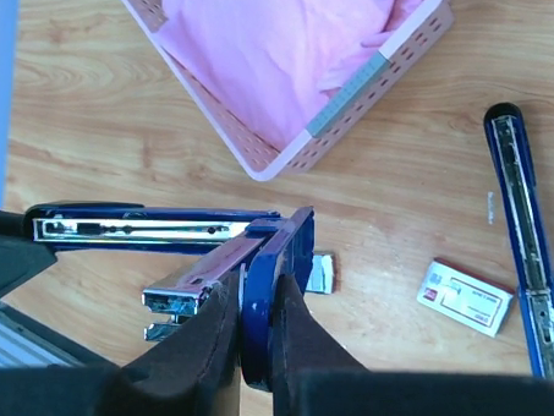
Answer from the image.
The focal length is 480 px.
> What's the range from the camera to the point at column 197, row 242, in cm? Tell me briefly.
24.9 cm.
> Say the depth of the point at column 115, row 99. In cm, please. Tell me briefly.
The camera is 62.9 cm from the point at column 115, row 99.
> How do the point at column 4, row 206 and the point at column 365, row 130 compare, which is closer to the camera? Tell me briefly.
The point at column 365, row 130 is nearer.
> hey which is further back, the point at column 377, row 305 or the point at column 504, row 20
Tell me briefly.
The farther one is the point at column 377, row 305.
